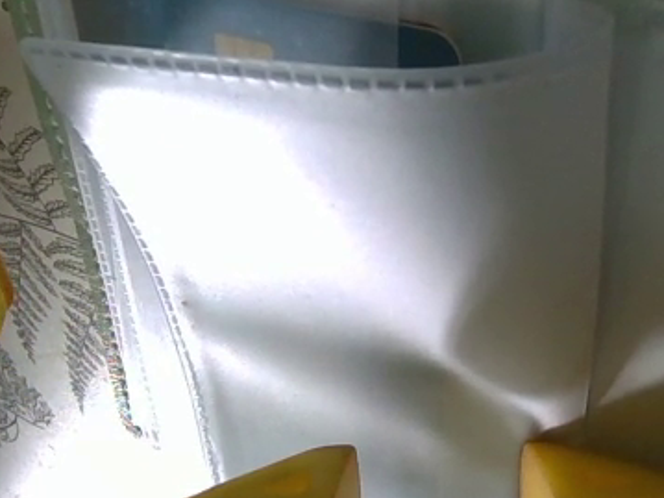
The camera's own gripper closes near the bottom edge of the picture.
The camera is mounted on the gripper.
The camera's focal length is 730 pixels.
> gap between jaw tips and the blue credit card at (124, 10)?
~7 cm
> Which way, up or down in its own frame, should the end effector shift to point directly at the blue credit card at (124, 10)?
up
